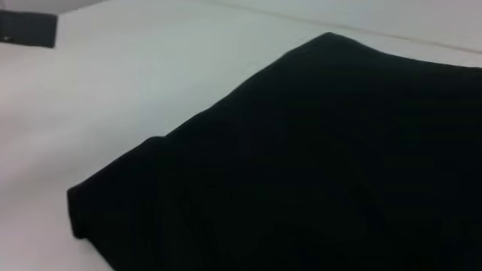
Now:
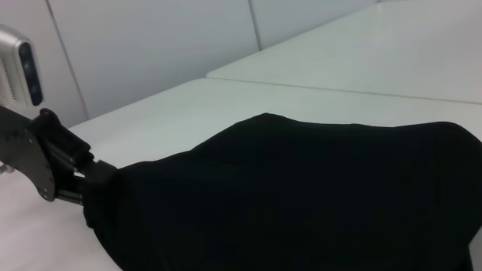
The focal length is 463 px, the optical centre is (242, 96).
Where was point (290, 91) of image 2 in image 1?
[248, 15]
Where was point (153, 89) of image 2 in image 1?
out of view
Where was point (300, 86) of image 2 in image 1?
[260, 10]
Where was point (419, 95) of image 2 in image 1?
[399, 33]
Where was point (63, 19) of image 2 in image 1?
out of view
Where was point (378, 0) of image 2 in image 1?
out of view
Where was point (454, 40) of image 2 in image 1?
out of view
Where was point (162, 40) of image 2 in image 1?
out of view
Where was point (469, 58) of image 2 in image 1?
out of view
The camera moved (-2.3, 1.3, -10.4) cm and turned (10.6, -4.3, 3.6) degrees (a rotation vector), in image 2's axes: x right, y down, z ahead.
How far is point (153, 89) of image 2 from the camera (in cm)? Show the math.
Same point in image 1: out of view, so can't triangulate
Depth: about 95.5 cm
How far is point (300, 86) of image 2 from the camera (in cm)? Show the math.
Same point in image 1: (260, 10)
Lens distortion: small
Without the rotation = (260, 10) rotated by (-10.6, 4.3, -3.6) degrees = (292, 94)
Shift in x = 292 - 300 = -8 px, too small to triangulate
Depth: about 71.8 cm
